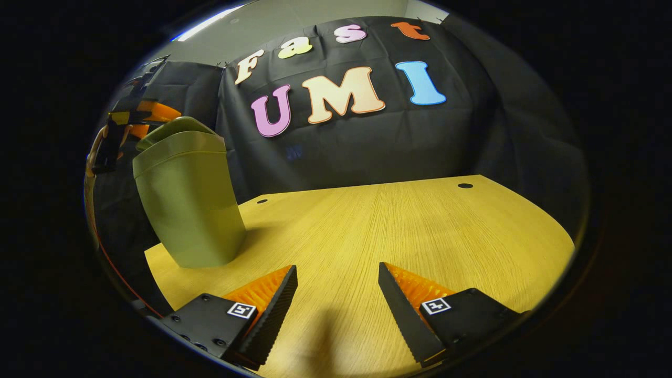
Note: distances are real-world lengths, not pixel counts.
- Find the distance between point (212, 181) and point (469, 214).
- The distance is about 20.3 inches.
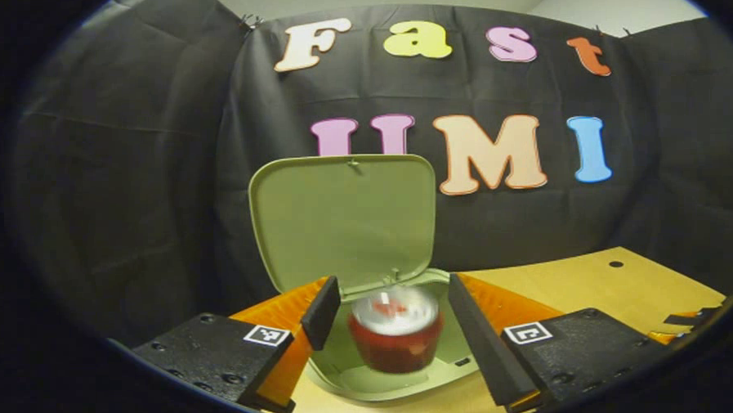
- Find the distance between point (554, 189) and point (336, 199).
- The distance is about 29.8 inches.
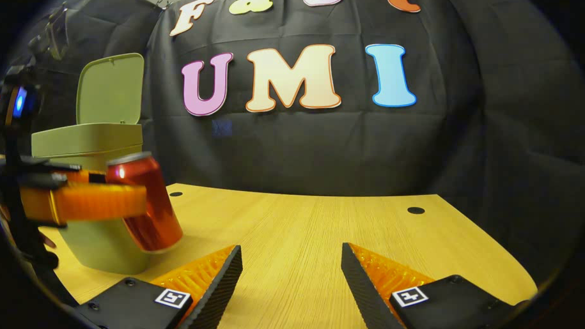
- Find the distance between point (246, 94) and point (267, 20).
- The distance is about 16.4 inches.
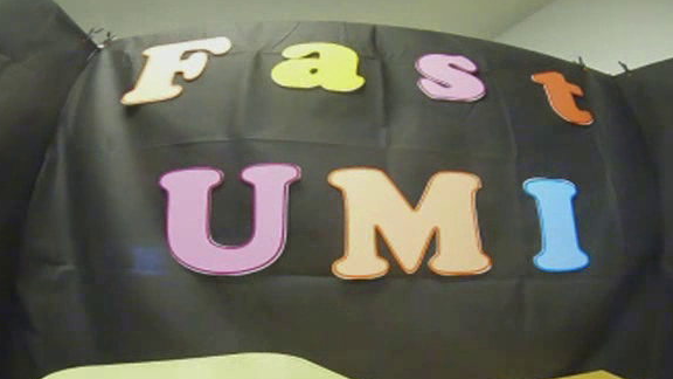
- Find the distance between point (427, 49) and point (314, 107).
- The distance is about 15.3 inches.
